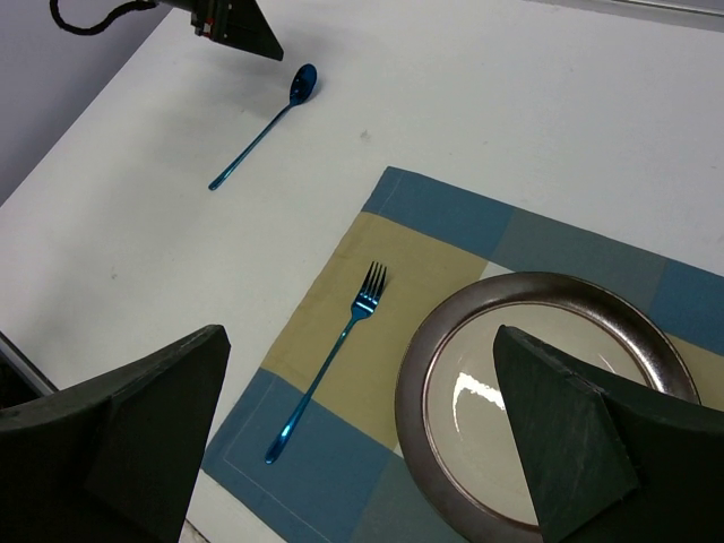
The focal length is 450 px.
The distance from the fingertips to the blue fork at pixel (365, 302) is 29 cm.
